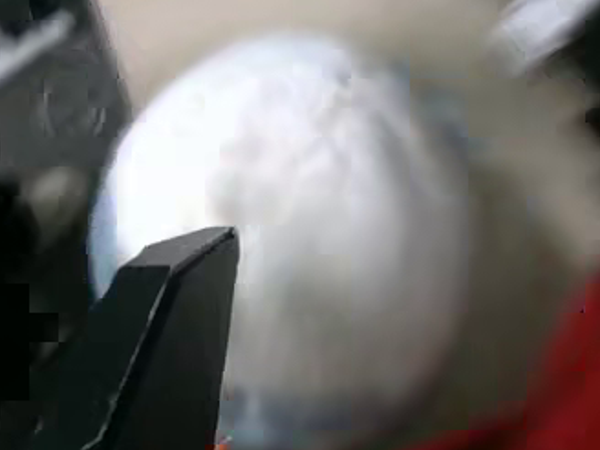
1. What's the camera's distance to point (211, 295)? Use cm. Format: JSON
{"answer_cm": 9.0}
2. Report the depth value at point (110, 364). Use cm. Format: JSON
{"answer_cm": 6.7}
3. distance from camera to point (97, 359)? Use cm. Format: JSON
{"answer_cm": 6.8}
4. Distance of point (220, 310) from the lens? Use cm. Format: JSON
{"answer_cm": 9.7}
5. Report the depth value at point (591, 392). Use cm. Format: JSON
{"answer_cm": 11.3}
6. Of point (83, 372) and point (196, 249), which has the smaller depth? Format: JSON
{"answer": "point (83, 372)"}
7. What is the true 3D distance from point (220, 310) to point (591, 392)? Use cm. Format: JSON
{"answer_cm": 6.1}
